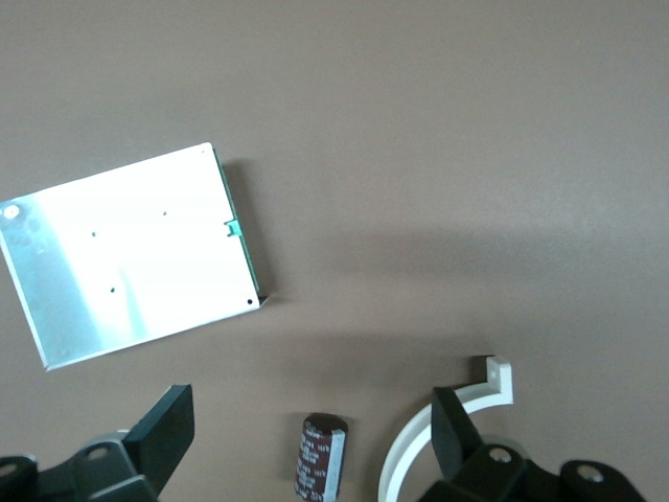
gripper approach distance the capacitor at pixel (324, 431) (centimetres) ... 8.6
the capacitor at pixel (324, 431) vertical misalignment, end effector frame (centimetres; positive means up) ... -5.7
